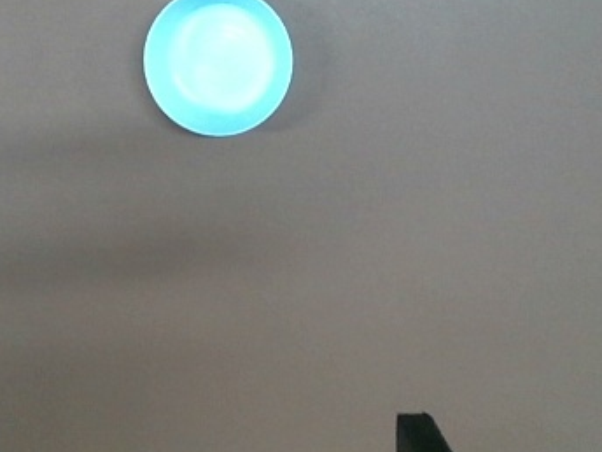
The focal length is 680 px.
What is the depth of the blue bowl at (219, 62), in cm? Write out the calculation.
Actual span ≈ 12.5 cm
Edges: (142, 61), (293, 61)
Apparent span = 293 - 142 = 151 px
Depth = focal length · actual span / apparent span = 680 · 12.5 / 151 = 56.3 cm
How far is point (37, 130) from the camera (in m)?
0.607
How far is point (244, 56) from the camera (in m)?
0.581
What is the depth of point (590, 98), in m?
0.576
